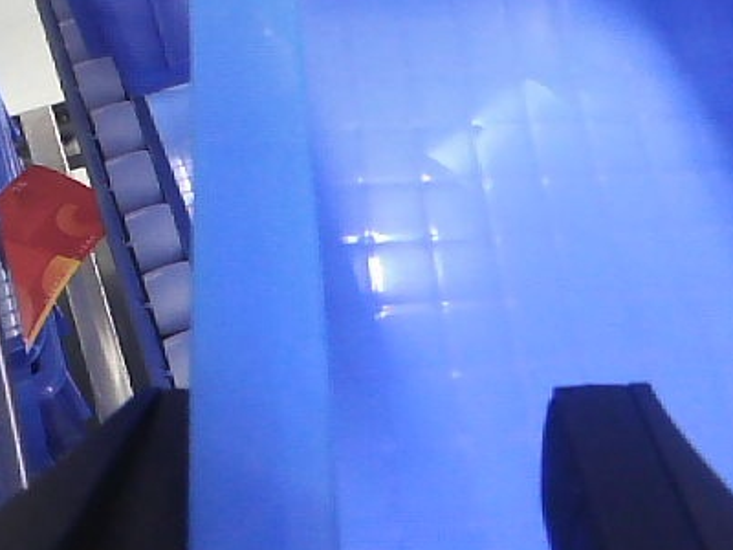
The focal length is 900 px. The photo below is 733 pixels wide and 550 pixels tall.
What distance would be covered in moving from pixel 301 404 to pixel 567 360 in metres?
0.171

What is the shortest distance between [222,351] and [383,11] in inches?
8.97

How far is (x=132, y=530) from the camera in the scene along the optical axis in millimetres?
95

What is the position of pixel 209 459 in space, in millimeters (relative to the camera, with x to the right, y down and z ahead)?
(-18, 21, 110)

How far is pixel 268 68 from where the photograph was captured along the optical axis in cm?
16.3

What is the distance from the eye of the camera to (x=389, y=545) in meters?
0.259

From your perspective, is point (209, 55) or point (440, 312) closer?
point (209, 55)

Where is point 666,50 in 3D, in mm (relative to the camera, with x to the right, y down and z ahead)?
(111, -83, 326)

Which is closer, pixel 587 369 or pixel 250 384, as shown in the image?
pixel 250 384

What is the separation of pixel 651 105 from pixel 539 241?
71 mm

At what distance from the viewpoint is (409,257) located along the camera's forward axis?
290 millimetres

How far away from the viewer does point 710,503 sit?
0.291ft

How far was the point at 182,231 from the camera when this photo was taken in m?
0.421

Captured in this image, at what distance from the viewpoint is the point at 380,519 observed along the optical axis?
26.2 centimetres

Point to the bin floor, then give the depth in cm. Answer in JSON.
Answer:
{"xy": [592, 109], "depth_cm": 31.4}

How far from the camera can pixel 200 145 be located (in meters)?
0.154

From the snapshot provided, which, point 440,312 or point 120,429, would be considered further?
point 440,312
